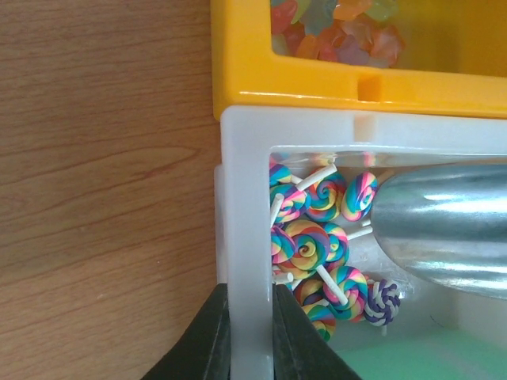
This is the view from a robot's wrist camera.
To drag the white bin seen at (447, 334) toward the centre of the photo, which way should it be pulled, left or right?
left
If you had to point to where the white bin seen at (447, 334) is, would you point right or left of centre?
right
Which side of the image centre has room free of the yellow bin seen at (467, 79), left or right?
left
If each half of the frame held a separate inventory, which half's inventory, right or left, would be missing the shiny metal scoop seen at (439, 218)?
left
Say someone nudges the shiny metal scoop seen at (439, 218) straight toward the middle of the picture. Would it slide left or right?
left
